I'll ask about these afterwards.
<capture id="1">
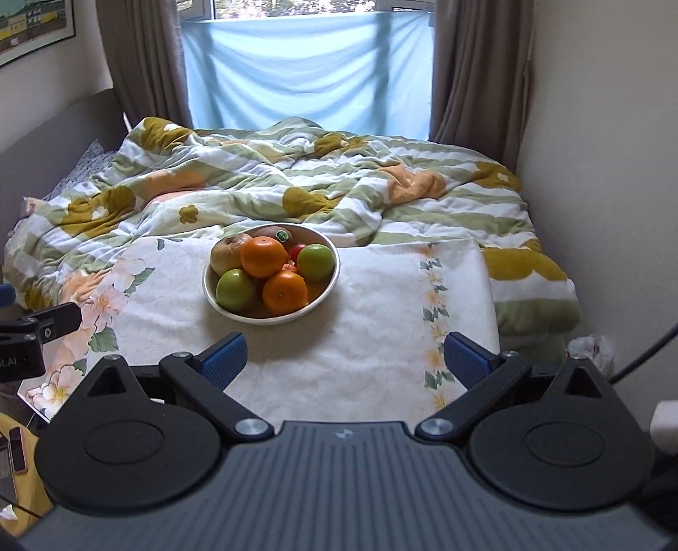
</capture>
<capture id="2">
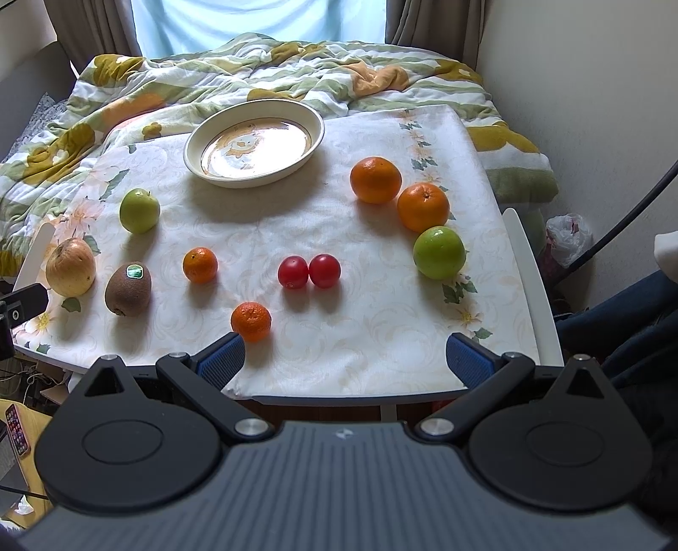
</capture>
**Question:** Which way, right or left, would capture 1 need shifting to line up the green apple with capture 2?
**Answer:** Right.

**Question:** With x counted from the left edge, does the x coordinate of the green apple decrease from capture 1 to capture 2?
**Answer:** No.

